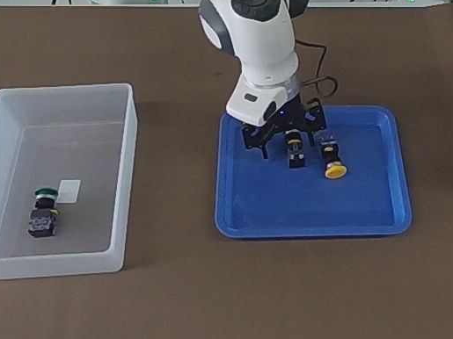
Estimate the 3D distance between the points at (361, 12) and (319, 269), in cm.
61.8
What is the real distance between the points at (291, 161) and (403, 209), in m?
0.215
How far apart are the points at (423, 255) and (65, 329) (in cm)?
58.0
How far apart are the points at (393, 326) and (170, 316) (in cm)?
34.7
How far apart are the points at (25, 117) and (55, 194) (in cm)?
19.6
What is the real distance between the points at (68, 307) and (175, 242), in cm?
18.8
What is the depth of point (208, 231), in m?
0.919
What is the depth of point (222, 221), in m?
0.908
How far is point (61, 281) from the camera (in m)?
0.861
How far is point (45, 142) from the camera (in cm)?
101.6
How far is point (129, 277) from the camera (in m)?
0.875
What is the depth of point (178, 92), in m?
1.097
